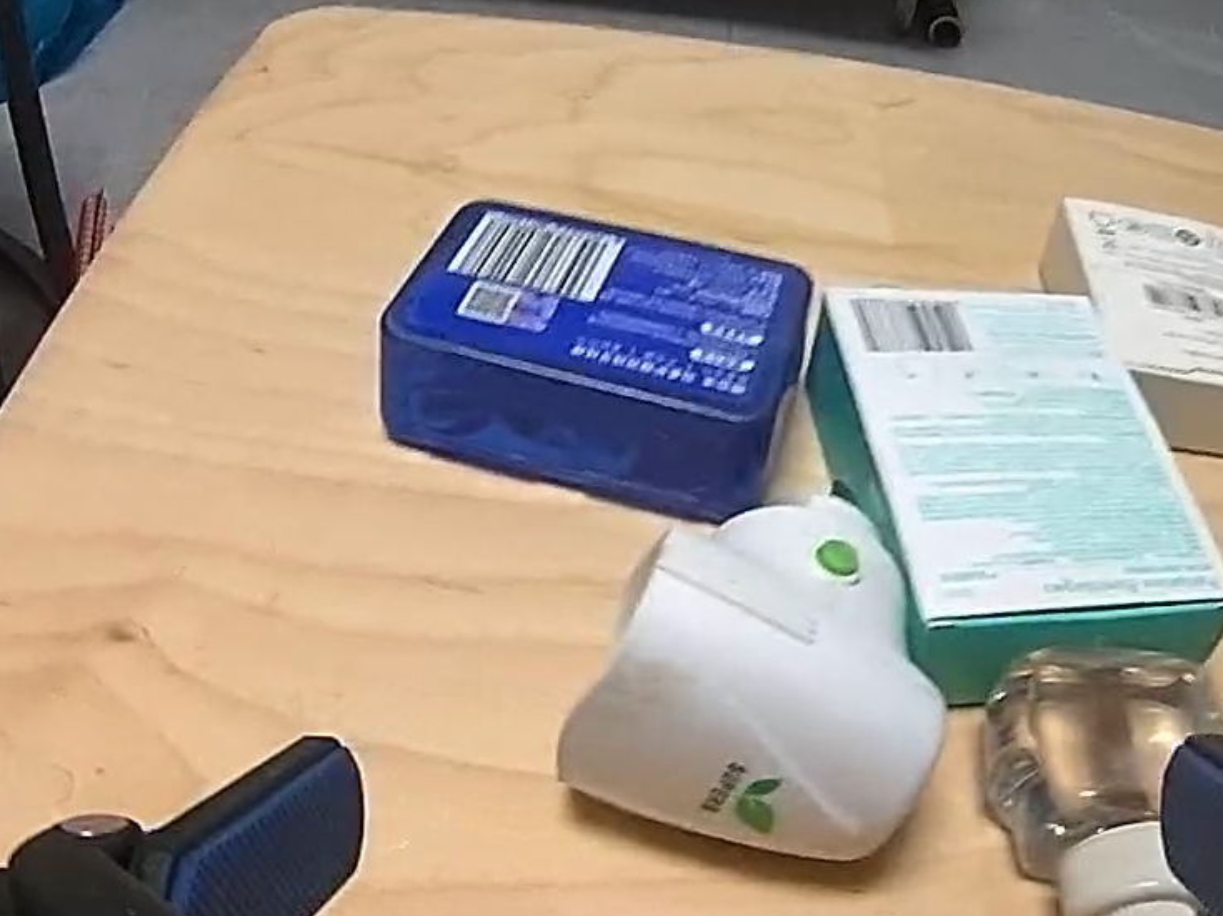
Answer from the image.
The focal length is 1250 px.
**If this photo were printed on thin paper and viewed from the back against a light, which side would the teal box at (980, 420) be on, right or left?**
left

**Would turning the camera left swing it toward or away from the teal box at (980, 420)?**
away from

